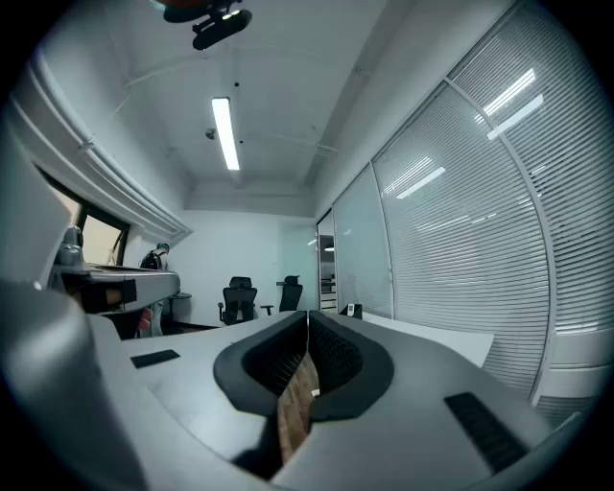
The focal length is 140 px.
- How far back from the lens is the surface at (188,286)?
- 2.46 meters
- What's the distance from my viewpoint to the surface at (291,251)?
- 3.12 meters
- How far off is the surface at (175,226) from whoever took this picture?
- 2.26 meters
